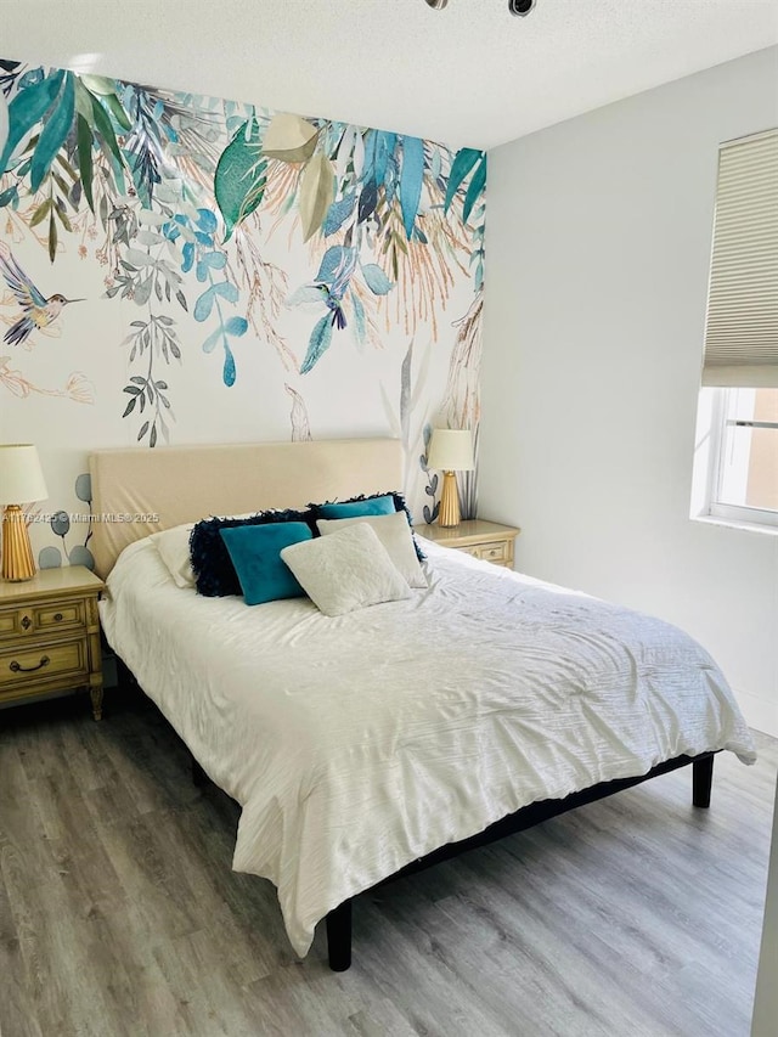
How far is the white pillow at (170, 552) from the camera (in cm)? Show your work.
Opposite edges: (180, 525), (180, 588)
Actual span ≈ 27.2 cm
Apparent span = 588 − 525 = 63 px
Focal length ≈ 770 px
Distance = focal length × actual span / apparent span = 770 × 27.2 / 63 = 332.4 cm
